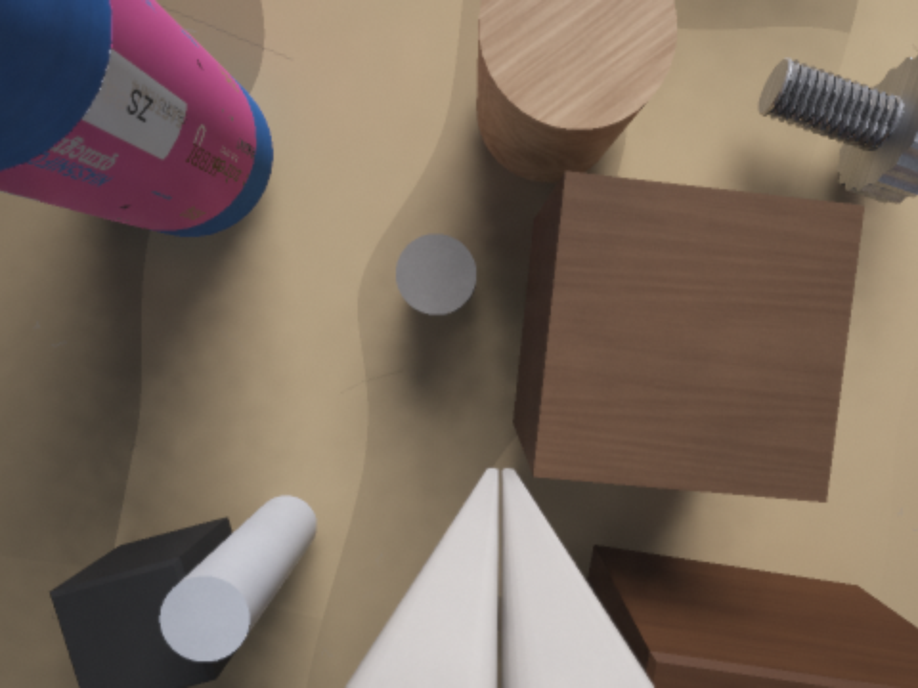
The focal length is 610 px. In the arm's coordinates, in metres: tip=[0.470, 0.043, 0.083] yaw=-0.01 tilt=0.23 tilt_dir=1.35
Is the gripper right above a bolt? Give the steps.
Bolt: at (880, 123)
Going straight down, the gripper lands at: (492, 443)
Offset right in the picture ≈ 0.105 m
Offset up in the picture ≈ 0.093 m
Picture right, in the arm's axes = (cos(yaw), sin(yaw)) = (cos(-0.01), sin(-0.01)) = (1.000, -0.010)
Picture up, in the arm's axes = (-sin(yaw), cos(yaw)) = (0.010, 1.000)
Move = offset right × picture right + offset up × picture up = 0.105 × (1.000, -0.010) + 0.093 × (0.010, 1.000) = (0.106, 0.092) m
Goal = tip + move = (0.470, 0.043) + (0.106, 0.092) = (0.576, 0.135) m
Length of the move = √(0.106² + 0.092²) = 0.140 m
Lined up (within 0.02 m)? 0.140 ≥ 0.02, so no
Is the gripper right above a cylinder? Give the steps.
Cylinder: at (437, 274)
Going straight down, the gripper lands at: (492, 443)
Offset right in the picture ≈ -0.016 m
Offset up in the picture ≈ 0.051 m
Picture right, in the arm's axes = (cos(yaw), sin(yaw)) = (cos(-0.01), sin(-0.01)) = (1.000, -0.010)
Picture up, in the arm's axes = (-sin(yaw), cos(yaw)) = (0.010, 1.000)
Move = offset right × picture right + offset up × picture up = -0.016 × (1.000, -0.010) + 0.051 × (0.010, 1.000) = (-0.015, 0.051) m
Goal = tip + move = (0.470, 0.043) + (-0.015, 0.051) = (0.455, 0.094) m
Length of the move = √((-0.015)² + 0.051²) = 0.053 m
Lined up (within 0.02 m)? 0.053 ≥ 0.02, so no
